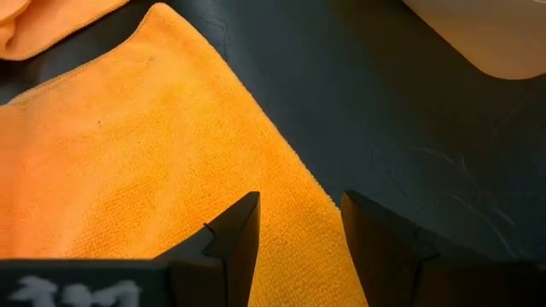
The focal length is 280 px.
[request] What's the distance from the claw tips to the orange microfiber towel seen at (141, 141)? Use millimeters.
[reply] 121
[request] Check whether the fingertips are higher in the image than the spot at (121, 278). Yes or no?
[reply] Yes.
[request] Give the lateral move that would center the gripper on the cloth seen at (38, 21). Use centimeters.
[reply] left by 26.5
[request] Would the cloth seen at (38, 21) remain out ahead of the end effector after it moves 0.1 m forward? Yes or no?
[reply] Yes.
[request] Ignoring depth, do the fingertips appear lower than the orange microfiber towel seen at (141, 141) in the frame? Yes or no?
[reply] Yes.
